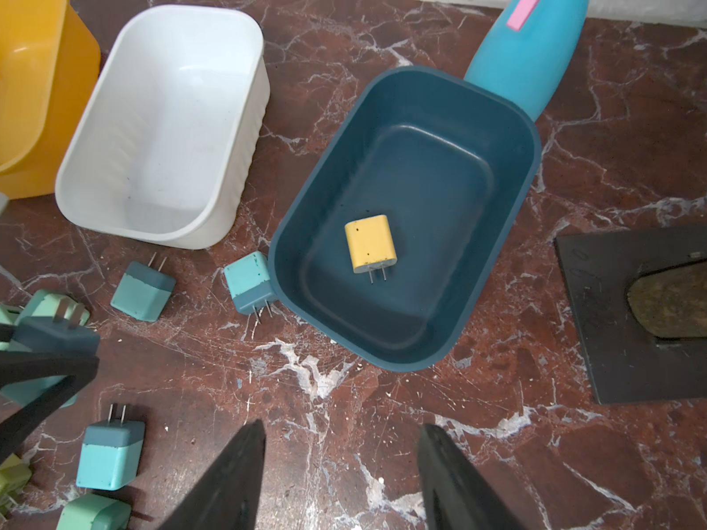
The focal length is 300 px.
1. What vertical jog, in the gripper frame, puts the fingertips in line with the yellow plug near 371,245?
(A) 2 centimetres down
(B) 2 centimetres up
A
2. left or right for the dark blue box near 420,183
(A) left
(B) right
B
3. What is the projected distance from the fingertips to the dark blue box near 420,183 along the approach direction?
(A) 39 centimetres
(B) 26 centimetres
B
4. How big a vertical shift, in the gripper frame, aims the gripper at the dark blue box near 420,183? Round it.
2 centimetres up
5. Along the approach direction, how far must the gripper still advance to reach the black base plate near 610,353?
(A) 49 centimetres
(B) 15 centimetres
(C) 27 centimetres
B
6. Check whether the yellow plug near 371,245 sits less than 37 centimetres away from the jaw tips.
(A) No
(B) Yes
B
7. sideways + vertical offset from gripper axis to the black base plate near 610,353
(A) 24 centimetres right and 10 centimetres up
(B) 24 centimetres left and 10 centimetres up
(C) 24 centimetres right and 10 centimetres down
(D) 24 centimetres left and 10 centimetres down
C
